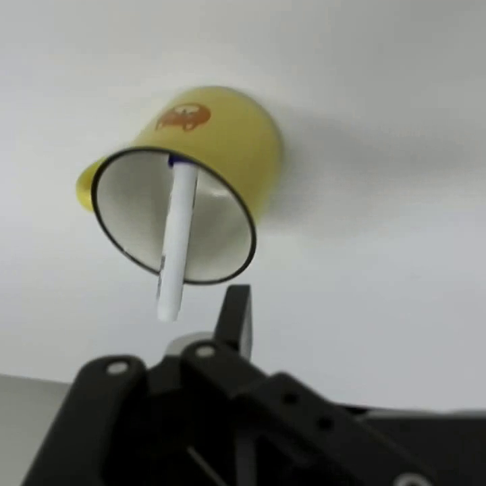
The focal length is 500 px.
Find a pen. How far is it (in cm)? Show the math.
Pixel: (177, 232)
Endpoints: (168, 320), (185, 163)
Span in pixels = √((185 - 168)² + (320 - 163)²) = 158 px
Real span ≈ 8.5 cm
Distance = focal length · real span / span in pixels = 500 · 8.5 / 158 = 26.9 cm
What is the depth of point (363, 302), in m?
0.422
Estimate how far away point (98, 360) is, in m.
0.109
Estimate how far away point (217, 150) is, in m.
0.264
